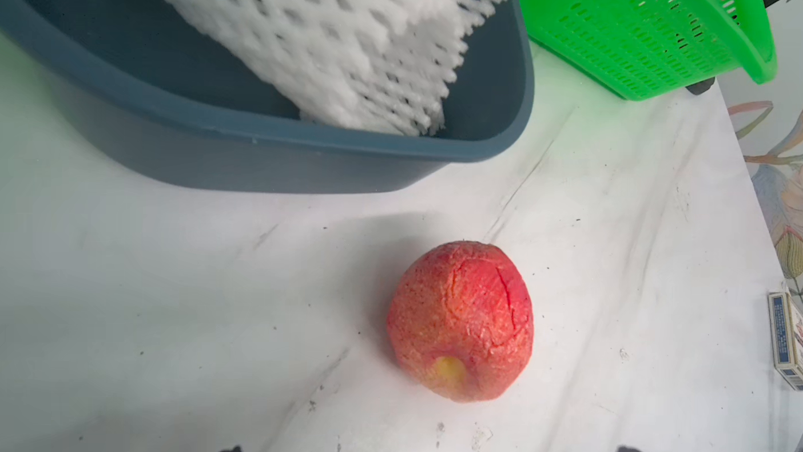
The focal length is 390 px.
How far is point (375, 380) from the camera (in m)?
0.155
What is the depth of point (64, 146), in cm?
11.5
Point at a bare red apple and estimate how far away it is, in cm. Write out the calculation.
Position in the image: (458, 321)
Opposite edges: (456, 241), (463, 402)
Span in pixels = sqrt((463 - 456)**2 + (402 - 241)**2) = 161 px
Physical span ~ 5.2 cm
Depth = focal length * physical span / span in pixels = 390 * 5.2 / 161 = 12.6 cm
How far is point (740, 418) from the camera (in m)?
0.349
